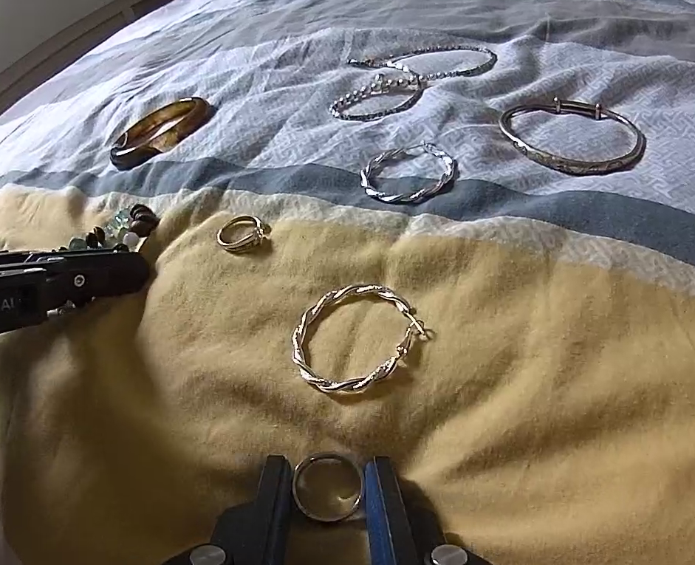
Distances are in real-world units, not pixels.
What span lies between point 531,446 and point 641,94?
0.692ft

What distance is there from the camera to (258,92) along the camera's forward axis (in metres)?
0.282

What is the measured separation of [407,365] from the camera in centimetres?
12.6

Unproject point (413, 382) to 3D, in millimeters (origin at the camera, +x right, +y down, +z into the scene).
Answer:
(18, 27, 122)

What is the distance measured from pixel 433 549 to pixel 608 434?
2.19 inches

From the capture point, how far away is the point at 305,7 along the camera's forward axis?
17.17 inches

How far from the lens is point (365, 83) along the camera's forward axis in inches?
10.21

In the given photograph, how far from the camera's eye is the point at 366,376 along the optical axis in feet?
0.414

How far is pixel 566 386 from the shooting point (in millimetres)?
108

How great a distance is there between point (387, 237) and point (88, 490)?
131mm

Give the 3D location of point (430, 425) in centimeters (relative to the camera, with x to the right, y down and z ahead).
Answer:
(2.2, 3.6, 11.2)

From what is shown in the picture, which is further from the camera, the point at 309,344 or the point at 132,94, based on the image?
the point at 132,94

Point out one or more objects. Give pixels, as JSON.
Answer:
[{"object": "silver bangle", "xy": [573, 139]}, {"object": "plain silver ring", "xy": [327, 487]}, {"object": "twisted silver hoop", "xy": [355, 339]}, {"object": "small gold ring", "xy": [243, 235]}]

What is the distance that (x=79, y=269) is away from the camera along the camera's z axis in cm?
15.9

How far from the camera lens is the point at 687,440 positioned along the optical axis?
0.086 m

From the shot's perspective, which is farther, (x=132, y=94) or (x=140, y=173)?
(x=132, y=94)

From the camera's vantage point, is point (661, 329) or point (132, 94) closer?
point (661, 329)

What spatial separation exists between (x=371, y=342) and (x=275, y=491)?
54mm
